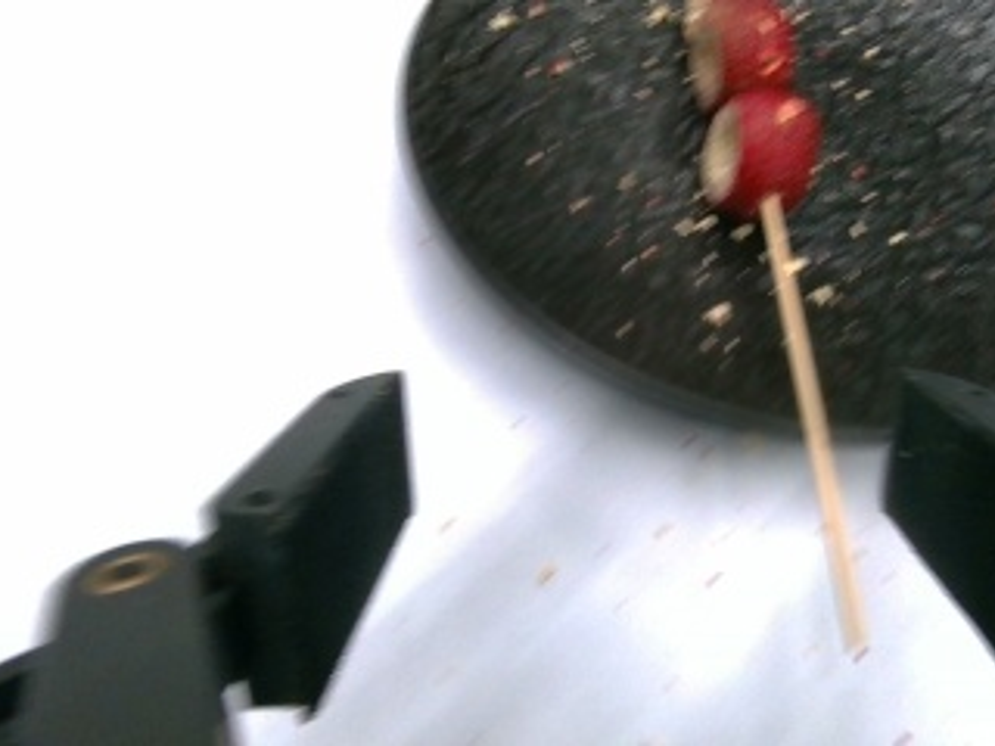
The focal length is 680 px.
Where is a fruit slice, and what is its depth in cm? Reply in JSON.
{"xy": [763, 132], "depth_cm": 16.0}
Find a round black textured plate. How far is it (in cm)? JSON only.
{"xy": [984, 225], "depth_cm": 18.1}
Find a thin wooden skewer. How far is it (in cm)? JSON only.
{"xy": [772, 209], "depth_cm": 16.5}
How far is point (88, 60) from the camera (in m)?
0.205
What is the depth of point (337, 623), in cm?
7.6
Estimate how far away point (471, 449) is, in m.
0.156
